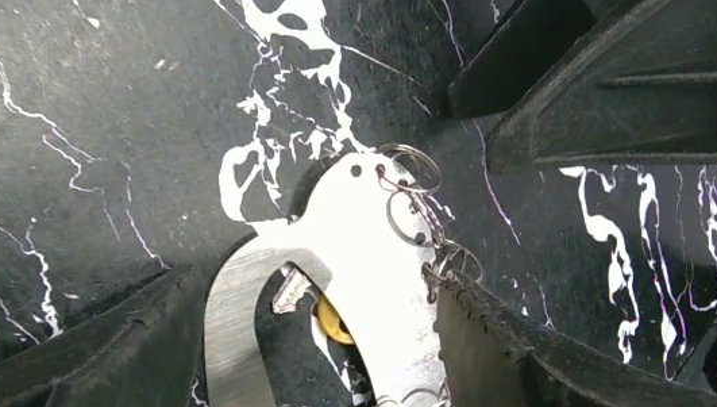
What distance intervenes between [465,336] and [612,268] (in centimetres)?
19.2

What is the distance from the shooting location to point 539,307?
0.244 m

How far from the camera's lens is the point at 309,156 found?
0.567 ft

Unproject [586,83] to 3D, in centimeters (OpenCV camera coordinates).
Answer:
(6.1, -3.2, 16.0)

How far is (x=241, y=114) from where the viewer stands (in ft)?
0.522

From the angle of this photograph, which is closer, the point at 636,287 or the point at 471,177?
the point at 471,177

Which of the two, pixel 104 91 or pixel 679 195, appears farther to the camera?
pixel 679 195

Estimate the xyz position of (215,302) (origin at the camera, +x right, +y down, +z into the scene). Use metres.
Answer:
(-0.038, 0.026, 0.154)

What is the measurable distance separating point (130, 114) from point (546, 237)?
17.4 centimetres

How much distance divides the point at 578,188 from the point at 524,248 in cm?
4.5

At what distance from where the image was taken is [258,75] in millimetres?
163

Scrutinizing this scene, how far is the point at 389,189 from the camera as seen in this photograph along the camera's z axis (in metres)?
0.192

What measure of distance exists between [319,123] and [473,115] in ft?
0.194

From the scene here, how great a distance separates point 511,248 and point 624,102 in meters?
0.083

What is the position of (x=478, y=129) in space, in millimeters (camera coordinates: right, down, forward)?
(44, -27, 220)

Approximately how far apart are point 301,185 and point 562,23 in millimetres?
99

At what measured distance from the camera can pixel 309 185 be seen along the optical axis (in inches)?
6.81

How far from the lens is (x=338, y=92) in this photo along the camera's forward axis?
18.0cm

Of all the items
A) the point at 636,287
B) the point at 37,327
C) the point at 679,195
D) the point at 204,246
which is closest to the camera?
the point at 37,327

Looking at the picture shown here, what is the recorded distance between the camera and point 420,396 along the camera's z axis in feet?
0.640

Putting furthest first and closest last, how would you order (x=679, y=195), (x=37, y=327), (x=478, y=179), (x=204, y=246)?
(x=679, y=195) → (x=478, y=179) → (x=204, y=246) → (x=37, y=327)

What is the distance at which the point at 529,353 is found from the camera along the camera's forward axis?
0.291 ft

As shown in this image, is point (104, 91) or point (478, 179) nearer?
point (104, 91)
